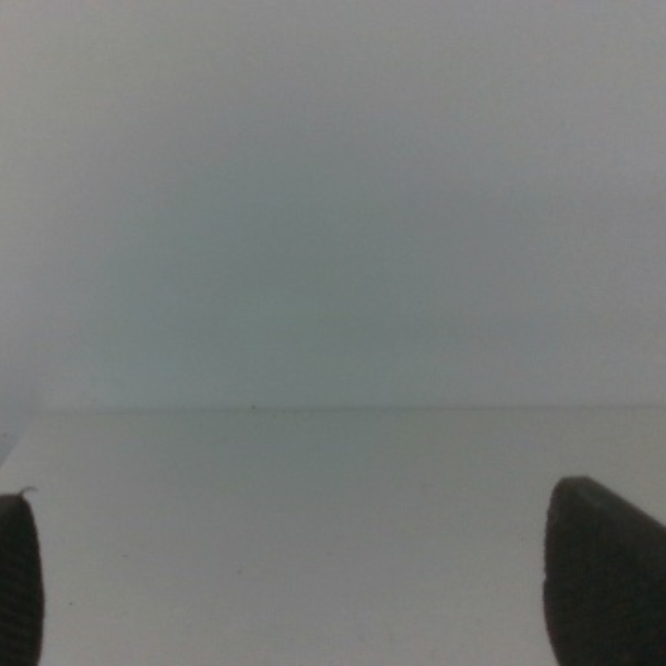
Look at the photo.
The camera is 28.8 cm above the table.
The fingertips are 21.7 cm off the table.
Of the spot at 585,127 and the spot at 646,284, the spot at 646,284 is lower.
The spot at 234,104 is 23.7 cm above the table.
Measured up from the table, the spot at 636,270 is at 11.1 cm.
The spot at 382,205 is 16.3 cm above the table.
